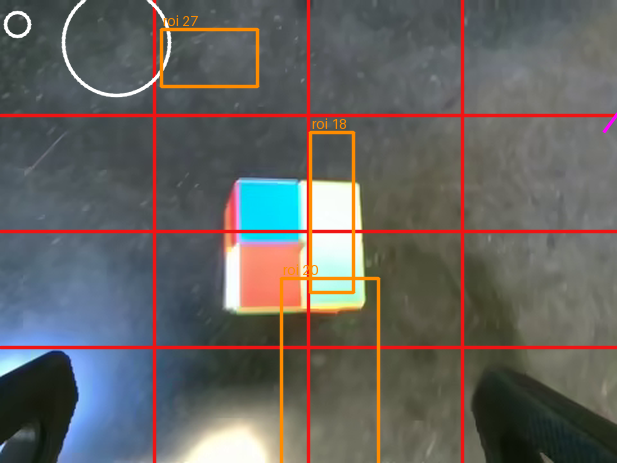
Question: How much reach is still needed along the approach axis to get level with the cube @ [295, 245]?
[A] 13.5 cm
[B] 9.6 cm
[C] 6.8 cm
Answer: [C] 6.8 cm

